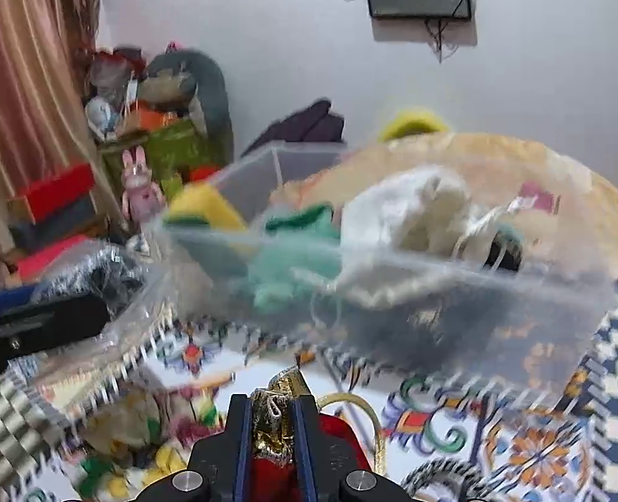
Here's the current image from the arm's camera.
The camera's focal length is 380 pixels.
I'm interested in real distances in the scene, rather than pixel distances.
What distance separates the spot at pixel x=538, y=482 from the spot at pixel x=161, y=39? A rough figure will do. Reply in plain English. About 2222 millimetres apart.
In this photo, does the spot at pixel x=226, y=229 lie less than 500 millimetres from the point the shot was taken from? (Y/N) Y
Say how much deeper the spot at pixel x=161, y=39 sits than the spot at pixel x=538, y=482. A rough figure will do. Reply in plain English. That's about 1606 millimetres.
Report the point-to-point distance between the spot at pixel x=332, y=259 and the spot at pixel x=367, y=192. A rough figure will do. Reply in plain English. Just about 88 millimetres.
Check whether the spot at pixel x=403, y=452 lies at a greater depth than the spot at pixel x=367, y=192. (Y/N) N
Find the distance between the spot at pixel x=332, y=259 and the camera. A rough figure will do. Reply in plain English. The spot at pixel x=332, y=259 sits about 176 millimetres away.
